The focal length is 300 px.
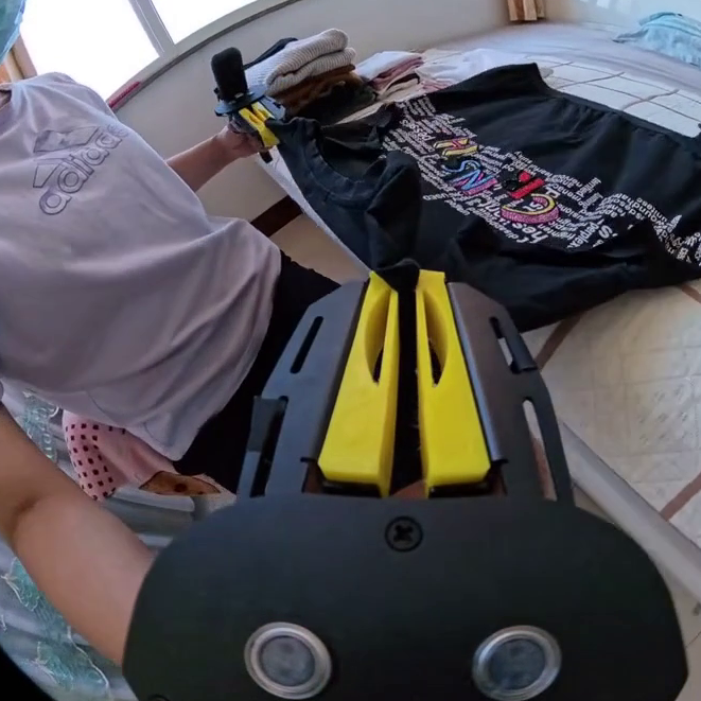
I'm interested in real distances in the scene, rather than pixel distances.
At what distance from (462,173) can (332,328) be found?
1.372ft

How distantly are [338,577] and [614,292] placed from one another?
302 millimetres

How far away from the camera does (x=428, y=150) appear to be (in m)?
0.44

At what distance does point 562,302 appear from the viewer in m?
0.22

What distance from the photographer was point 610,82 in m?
0.37

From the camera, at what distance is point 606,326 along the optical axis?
20.4 cm

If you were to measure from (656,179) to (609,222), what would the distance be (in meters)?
0.16

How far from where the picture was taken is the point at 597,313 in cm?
21.2

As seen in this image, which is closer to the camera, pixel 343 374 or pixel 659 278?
pixel 343 374

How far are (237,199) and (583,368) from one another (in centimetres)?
177.3

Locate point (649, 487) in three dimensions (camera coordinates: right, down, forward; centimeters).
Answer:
(22.3, 12.1, 14.2)

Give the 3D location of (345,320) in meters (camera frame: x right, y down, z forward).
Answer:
(-0.002, -0.009, 0.095)

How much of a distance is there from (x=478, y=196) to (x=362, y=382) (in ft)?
1.23

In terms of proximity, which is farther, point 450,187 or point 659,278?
point 450,187

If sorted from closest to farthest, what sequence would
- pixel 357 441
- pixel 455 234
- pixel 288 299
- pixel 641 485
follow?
pixel 357 441, pixel 641 485, pixel 455 234, pixel 288 299

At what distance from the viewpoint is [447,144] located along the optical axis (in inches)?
16.85

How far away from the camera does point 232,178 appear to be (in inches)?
55.20

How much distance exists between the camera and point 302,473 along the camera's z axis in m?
0.07

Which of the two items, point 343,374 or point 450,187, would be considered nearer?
point 343,374

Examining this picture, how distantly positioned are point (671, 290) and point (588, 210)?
143 millimetres

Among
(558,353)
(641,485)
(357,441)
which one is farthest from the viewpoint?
(558,353)

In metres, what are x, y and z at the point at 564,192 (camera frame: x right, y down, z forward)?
(0.271, -0.202, 0.280)

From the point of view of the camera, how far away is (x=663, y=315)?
0.17 meters
